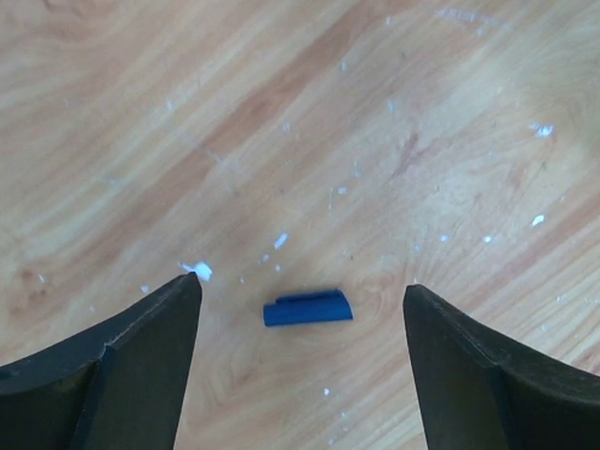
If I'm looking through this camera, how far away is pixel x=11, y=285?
Roughly 0.23 m from the viewpoint.
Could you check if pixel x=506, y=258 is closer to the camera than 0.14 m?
No.
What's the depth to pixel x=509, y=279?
0.23 m from the camera.
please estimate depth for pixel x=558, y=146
It's roughly 0.23 m from the lens.
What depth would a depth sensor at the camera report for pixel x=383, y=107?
Roughly 0.23 m.
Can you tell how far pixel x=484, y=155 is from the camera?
Roughly 0.23 m from the viewpoint.
